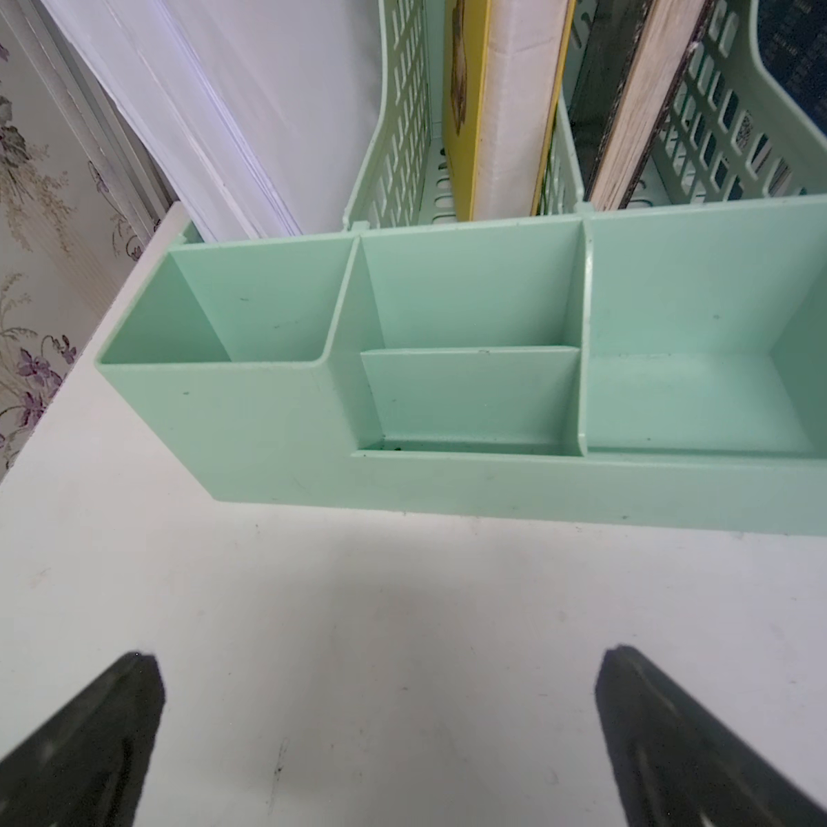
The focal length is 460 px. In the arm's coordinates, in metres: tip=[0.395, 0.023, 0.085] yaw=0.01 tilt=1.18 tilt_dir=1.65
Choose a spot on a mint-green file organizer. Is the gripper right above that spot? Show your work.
Mint-green file organizer: at (515, 400)
Where the gripper would land: (423, 730)
Error right in the image ≈ 0.045 m
Error up in the image ≈ 0.093 m
Image right, in the arm's axes = (cos(yaw), sin(yaw)) = (cos(0.01), sin(0.01)) = (1.000, 0.010)
Image up, in the arm's axes = (-sin(yaw), cos(yaw)) = (-0.010, 1.000)
Move = error right * image right + error up * image up = 0.045 * (1.000, 0.010) + 0.093 * (-0.010, 1.000) = (0.044, 0.093) m
Goal = tip + move = (0.395, 0.023) + (0.044, 0.093) = (0.439, 0.116) m
Distance to move = sqrt(0.044^2 + 0.093^2) = 0.103 m
Lined up (within 0.02 m)? 0.103 >= 0.02, so no
